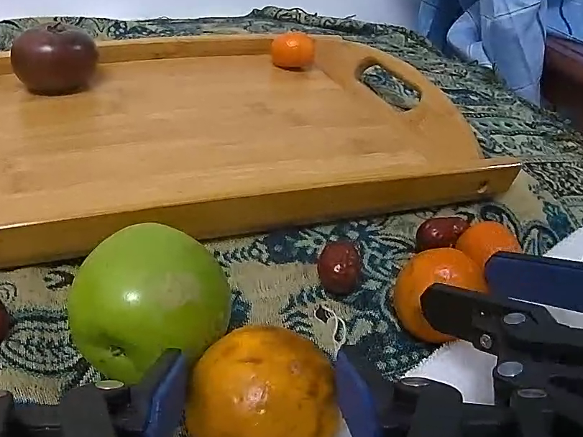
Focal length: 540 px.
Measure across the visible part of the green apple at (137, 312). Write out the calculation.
Physical size ≈ 5.9 cm
Edge pixels: (88, 361), (204, 246)
Size in the image = √((204 − 88)² + (361 − 246)²) = 163 px
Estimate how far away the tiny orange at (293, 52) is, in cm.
45.6
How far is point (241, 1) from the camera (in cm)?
78.6
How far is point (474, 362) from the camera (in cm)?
19.7
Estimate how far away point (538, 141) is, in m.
0.425
